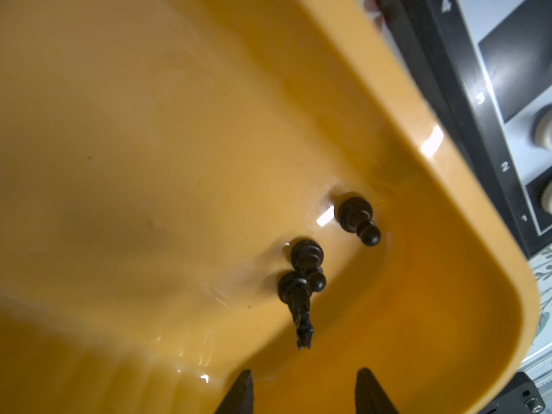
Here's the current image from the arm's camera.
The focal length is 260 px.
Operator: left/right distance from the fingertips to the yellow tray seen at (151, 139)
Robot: Left: 0.053 meters
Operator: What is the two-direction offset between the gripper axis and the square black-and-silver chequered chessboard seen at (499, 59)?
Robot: Right: 0.069 meters; up: 0.098 meters
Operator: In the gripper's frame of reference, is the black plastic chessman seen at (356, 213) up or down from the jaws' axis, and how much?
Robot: Up: 0.044 meters
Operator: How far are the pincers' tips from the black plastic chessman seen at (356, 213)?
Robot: 0.067 meters
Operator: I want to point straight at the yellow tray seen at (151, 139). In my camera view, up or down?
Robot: Up
